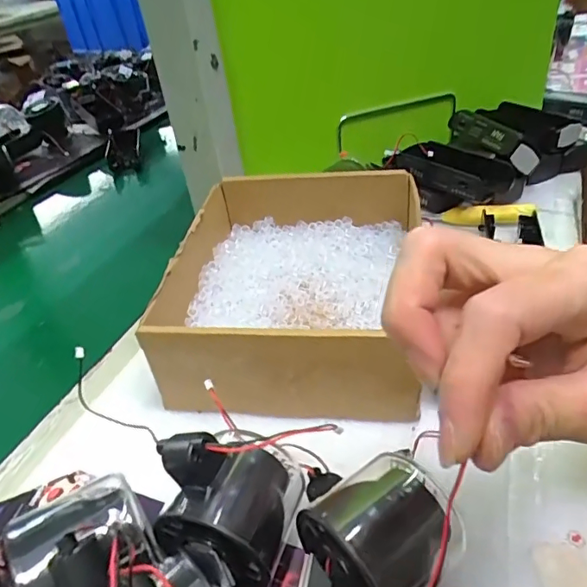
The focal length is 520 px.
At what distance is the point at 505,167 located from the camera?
1.508 feet

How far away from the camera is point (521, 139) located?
47.3cm

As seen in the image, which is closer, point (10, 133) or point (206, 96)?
point (206, 96)

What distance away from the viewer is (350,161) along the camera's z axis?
511mm

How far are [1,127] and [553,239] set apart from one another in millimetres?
784

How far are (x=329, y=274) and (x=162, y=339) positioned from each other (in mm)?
166

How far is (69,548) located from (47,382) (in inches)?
21.53

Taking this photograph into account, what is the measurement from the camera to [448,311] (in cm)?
16.6

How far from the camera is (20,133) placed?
77.6 cm

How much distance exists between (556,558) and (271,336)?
0.176 m

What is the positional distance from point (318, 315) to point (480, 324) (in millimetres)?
265

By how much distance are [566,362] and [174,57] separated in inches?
14.61

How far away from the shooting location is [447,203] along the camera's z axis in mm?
484

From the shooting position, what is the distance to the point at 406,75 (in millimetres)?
582

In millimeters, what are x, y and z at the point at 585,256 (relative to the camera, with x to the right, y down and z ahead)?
(82, -10, 144)

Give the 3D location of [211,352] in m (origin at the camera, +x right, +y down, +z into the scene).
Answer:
(-0.048, 0.035, 0.304)

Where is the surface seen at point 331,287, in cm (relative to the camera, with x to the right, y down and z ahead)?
(3.1, -0.5, 41.5)

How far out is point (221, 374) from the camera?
0.313 m

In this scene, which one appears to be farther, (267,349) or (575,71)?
(575,71)

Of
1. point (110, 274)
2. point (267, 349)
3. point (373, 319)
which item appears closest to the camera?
point (267, 349)

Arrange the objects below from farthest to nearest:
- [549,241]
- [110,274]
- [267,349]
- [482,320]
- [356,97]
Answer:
1. [356,97]
2. [110,274]
3. [549,241]
4. [267,349]
5. [482,320]

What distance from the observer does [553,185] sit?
0.527 metres

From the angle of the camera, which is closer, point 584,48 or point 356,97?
point 356,97
